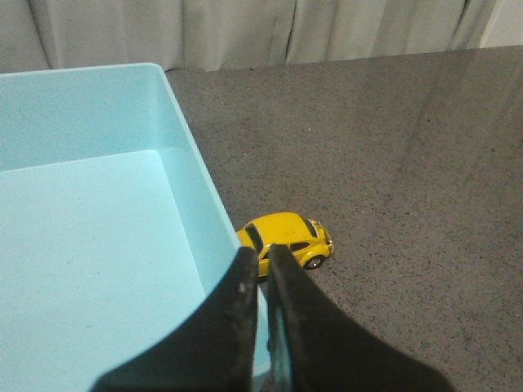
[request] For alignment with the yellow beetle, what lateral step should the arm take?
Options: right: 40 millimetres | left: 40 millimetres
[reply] right: 40 millimetres
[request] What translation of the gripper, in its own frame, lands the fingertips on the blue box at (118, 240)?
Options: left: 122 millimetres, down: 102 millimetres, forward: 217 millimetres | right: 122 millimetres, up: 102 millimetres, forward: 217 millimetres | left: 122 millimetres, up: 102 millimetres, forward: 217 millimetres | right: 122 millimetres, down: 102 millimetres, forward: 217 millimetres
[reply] left: 122 millimetres, down: 102 millimetres, forward: 217 millimetres
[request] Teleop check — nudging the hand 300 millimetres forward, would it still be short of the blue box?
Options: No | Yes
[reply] No
